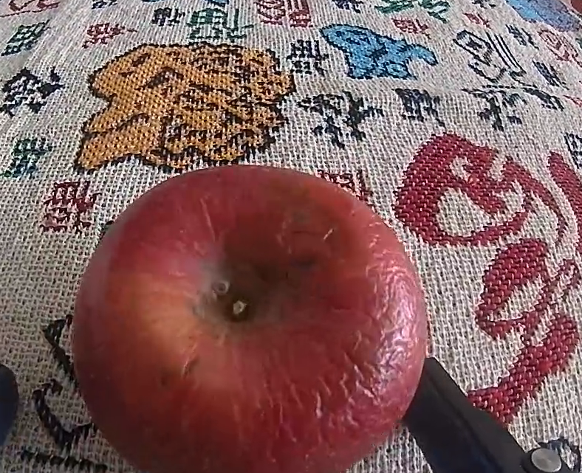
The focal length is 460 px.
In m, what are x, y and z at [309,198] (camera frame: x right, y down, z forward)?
(0.004, -0.007, 0.085)

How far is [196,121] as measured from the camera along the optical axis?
0.168m

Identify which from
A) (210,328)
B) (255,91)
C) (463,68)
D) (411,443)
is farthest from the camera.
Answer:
(463,68)

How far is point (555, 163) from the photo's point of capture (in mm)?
176

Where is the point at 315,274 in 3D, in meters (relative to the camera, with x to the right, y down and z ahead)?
(0.004, 0.007, 0.078)

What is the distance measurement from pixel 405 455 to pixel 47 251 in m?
0.120

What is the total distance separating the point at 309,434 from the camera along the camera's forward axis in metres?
0.068

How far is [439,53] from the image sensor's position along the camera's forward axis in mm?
219

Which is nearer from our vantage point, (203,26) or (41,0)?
(203,26)

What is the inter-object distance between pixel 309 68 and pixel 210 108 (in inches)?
2.13

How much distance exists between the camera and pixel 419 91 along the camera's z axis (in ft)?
0.614

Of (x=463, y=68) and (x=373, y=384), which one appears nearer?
(x=373, y=384)

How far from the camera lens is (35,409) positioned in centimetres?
9.8

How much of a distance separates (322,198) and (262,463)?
0.158 ft

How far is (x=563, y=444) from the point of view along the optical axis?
0.345 feet

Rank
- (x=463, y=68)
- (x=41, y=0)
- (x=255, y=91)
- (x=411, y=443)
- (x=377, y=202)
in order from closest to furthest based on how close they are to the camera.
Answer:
1. (x=411, y=443)
2. (x=377, y=202)
3. (x=255, y=91)
4. (x=463, y=68)
5. (x=41, y=0)

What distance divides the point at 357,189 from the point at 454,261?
0.136ft

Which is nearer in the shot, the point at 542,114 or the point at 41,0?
the point at 542,114

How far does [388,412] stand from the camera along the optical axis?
7.5cm

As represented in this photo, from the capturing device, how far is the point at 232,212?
8.2cm

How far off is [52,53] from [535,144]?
233mm

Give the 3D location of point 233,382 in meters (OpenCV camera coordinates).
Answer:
(-0.008, 0.023, 0.068)
